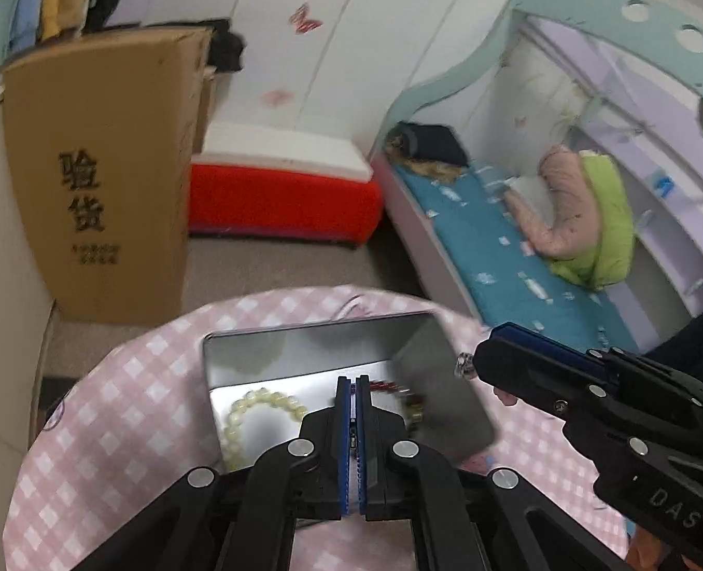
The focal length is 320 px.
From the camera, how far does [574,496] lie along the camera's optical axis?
0.686 feet

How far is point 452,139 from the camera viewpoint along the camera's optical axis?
1.28 m

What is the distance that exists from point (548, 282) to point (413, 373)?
118.8 cm

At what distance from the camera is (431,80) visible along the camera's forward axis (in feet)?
4.00

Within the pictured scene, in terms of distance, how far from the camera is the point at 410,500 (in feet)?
0.21

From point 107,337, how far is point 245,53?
1151 millimetres

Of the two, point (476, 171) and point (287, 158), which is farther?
point (476, 171)

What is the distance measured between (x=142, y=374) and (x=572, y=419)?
0.760 ft

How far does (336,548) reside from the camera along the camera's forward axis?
0.14 meters

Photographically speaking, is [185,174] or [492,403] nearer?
[492,403]

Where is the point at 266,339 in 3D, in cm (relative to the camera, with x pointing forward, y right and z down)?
(15.9, -4.4, 2.7)

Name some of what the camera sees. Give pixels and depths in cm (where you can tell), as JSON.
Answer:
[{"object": "red bench", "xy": [280, 200], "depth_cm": 115.3}, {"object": "open metal tin", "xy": [301, 331], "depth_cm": 16.5}, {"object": "tall cardboard box", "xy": [99, 176], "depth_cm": 50.6}, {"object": "blue bed", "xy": [509, 247], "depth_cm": 118.4}, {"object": "pale bead bracelet", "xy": [261, 408]}, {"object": "small silver trinket", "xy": [352, 438]}]

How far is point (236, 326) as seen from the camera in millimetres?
225

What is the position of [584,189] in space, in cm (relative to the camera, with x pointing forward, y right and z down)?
(111.1, 103.3, -44.8)

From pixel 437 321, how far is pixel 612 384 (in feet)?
0.41

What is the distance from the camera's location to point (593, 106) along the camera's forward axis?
1.34 m

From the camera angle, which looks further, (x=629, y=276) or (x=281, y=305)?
(x=629, y=276)

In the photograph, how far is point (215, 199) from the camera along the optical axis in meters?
1.05
